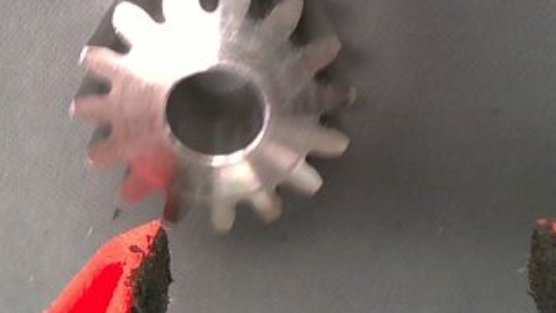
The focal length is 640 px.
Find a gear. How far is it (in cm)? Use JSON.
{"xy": [212, 107], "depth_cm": 10.4}
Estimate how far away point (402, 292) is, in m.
0.141
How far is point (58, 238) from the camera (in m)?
0.130
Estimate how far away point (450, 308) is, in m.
0.144
